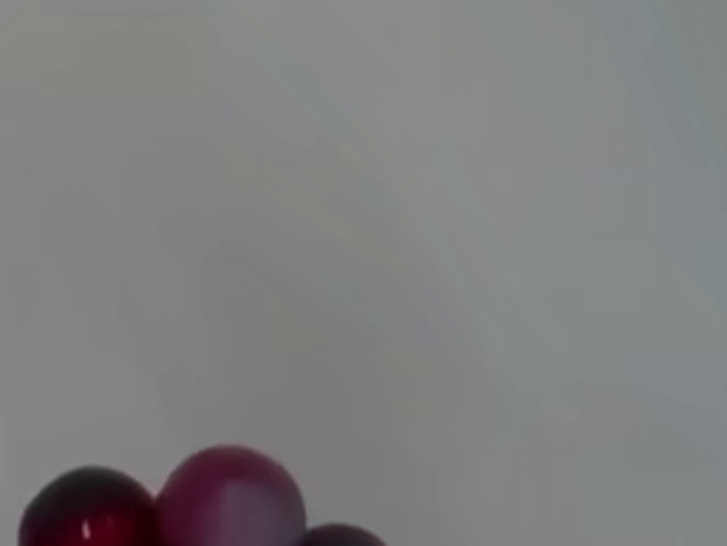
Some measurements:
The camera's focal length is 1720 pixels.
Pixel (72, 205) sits 31.2 centimeters from the camera.
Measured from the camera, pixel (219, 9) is 33.2 centimeters away.
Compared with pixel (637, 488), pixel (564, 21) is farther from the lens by 4.6 centimeters.
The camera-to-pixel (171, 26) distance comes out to 33.1 centimeters.
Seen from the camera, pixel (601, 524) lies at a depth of 27.6 centimeters.
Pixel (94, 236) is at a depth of 30.9 centimeters.
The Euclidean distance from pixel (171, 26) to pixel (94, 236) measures 4.8 centimeters.
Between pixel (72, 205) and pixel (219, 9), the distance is 5.0 centimeters.
